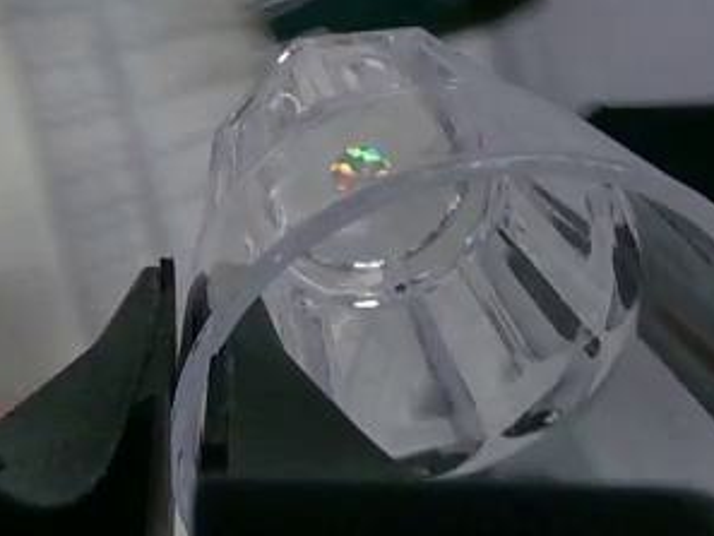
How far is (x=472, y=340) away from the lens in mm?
175

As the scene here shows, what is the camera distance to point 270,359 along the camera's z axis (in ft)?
0.341

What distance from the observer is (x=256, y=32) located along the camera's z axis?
0.604 metres

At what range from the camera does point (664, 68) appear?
744 millimetres

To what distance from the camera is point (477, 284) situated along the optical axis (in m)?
0.175

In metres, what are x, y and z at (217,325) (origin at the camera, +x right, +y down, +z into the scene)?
(-0.017, 0.007, 0.114)

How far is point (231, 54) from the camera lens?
59.2 centimetres

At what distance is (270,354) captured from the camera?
0.106m

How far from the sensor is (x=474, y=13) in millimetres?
591

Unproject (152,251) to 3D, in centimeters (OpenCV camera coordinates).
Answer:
(-11.9, -1.0, 54.3)

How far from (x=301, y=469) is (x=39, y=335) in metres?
0.439

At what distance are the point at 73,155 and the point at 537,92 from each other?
44.7cm

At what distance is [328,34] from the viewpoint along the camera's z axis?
55.6 cm

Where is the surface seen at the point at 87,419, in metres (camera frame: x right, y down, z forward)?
(-0.025, 0.014, 0.085)
